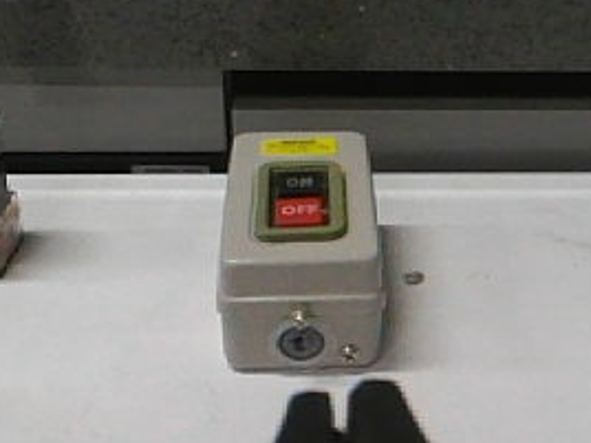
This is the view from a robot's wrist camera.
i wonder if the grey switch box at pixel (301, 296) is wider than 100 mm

No

